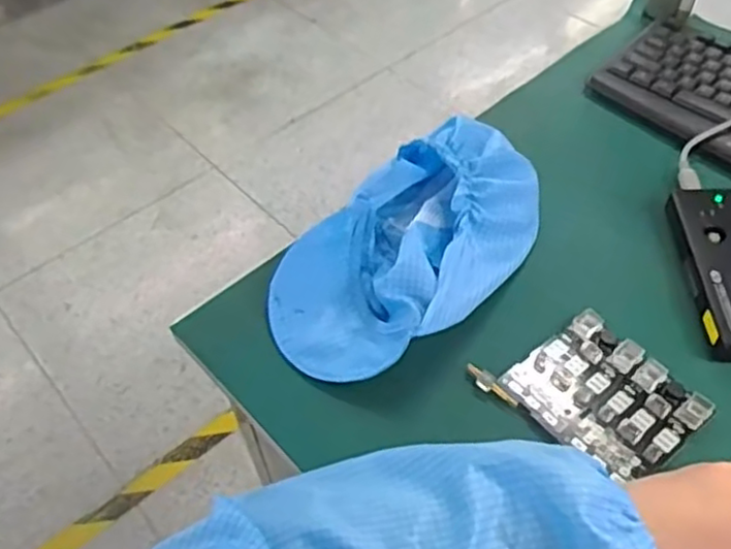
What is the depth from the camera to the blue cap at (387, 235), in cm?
56.2
